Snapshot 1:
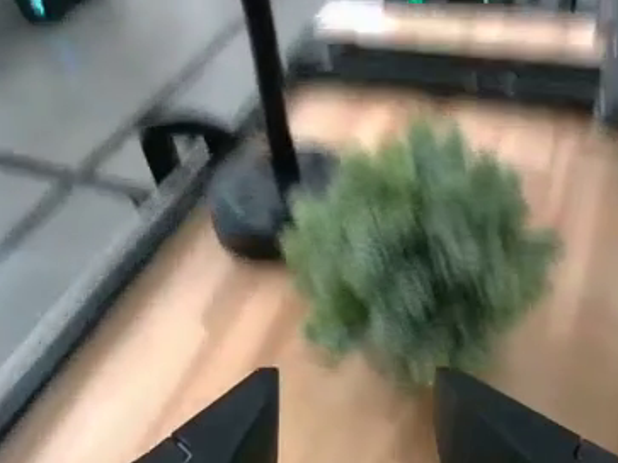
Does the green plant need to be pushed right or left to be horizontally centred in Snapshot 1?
Left
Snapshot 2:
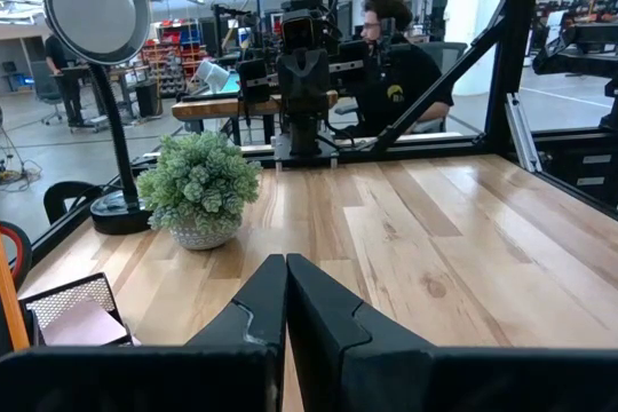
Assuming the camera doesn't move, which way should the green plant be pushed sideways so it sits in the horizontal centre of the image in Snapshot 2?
Right
